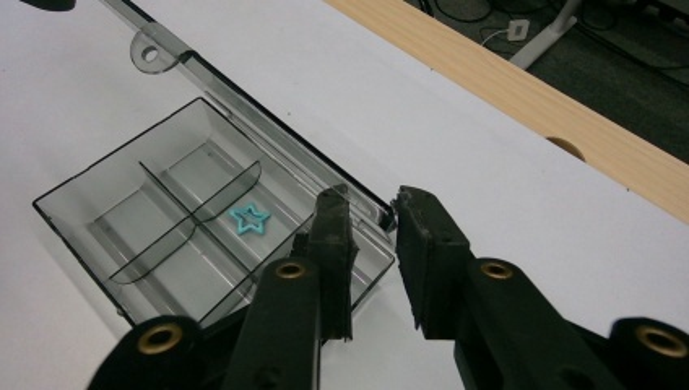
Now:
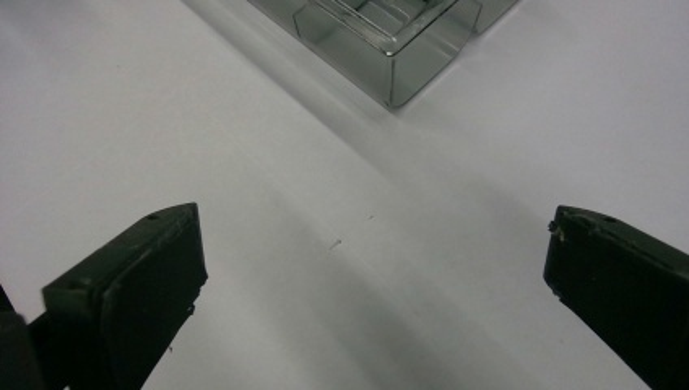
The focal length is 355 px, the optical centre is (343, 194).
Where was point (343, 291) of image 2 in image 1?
out of view
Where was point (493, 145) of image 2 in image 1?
out of view
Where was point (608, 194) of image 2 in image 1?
out of view
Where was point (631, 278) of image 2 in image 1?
on the gripper
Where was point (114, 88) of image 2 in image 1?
out of view
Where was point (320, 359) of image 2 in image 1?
out of view
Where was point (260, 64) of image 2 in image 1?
hidden
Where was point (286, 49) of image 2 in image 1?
hidden
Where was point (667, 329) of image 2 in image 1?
on the gripper
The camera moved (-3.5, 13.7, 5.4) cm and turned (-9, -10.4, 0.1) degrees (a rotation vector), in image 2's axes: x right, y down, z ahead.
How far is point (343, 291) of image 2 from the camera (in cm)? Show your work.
In image 1: out of view, so can't triangulate
Estimated depth ≈ 14.5 cm
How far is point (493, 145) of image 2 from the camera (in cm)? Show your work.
In image 1: out of view, so can't triangulate
Estimated depth ≈ 16.0 cm
